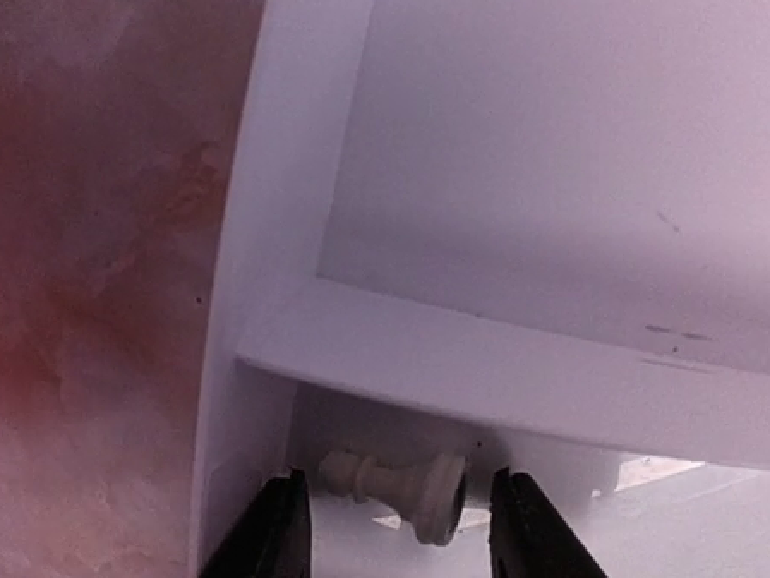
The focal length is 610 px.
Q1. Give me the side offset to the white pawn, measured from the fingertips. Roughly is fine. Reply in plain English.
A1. The lateral move that lines the hand up with the white pawn is 5mm right.

